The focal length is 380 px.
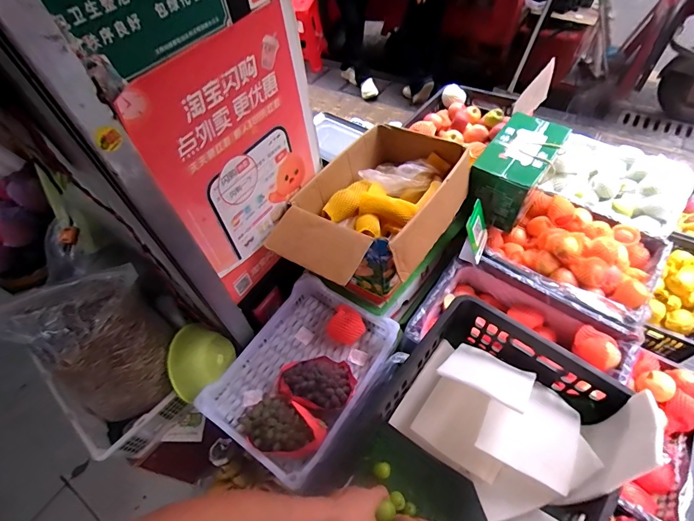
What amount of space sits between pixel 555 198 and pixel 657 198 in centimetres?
33.5

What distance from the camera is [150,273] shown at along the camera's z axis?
1017 mm

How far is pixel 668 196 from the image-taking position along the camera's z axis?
1.235m

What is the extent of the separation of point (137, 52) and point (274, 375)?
79.8 centimetres

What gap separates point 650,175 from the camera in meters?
1.286

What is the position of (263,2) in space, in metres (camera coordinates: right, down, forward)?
(-0.153, -0.473, 0.697)

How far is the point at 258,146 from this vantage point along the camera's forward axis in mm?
851

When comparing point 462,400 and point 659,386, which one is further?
point 659,386

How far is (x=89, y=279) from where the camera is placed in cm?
80.7

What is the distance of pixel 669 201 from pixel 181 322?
60.93 inches

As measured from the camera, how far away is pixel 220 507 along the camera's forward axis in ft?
1.303

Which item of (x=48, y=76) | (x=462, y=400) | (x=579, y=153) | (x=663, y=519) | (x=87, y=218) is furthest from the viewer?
(x=579, y=153)

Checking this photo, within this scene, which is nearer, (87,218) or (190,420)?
(87,218)

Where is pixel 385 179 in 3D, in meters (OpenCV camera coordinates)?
(0.116, -0.247, 1.156)

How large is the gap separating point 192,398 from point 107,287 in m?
0.332

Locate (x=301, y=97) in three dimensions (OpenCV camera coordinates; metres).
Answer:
(-0.108, -0.388, 0.906)

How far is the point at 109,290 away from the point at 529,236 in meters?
1.203

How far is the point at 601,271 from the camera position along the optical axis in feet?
3.423

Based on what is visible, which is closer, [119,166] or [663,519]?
[119,166]

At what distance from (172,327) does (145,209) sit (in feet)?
1.550

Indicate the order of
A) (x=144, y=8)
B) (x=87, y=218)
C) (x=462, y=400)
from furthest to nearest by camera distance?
(x=87, y=218)
(x=462, y=400)
(x=144, y=8)

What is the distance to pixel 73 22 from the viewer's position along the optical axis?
18.09 inches

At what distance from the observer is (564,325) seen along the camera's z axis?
1.043m
